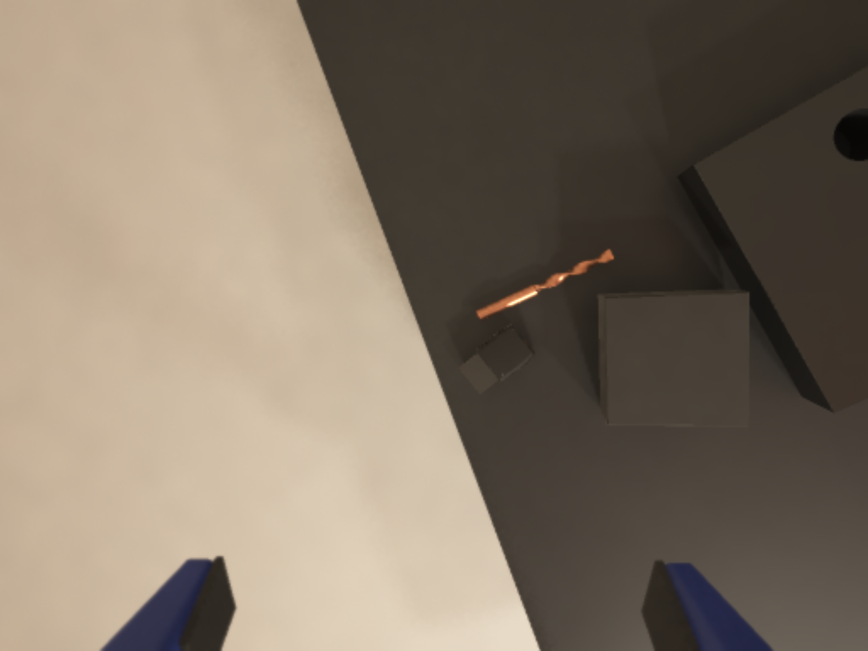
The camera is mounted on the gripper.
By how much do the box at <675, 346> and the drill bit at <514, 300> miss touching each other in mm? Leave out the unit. 15
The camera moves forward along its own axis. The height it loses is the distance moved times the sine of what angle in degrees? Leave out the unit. 77
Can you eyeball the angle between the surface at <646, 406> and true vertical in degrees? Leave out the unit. 90
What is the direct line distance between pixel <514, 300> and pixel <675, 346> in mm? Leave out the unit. 93
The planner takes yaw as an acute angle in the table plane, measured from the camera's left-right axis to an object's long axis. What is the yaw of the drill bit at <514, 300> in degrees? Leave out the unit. 26
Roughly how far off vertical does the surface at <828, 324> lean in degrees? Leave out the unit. 90
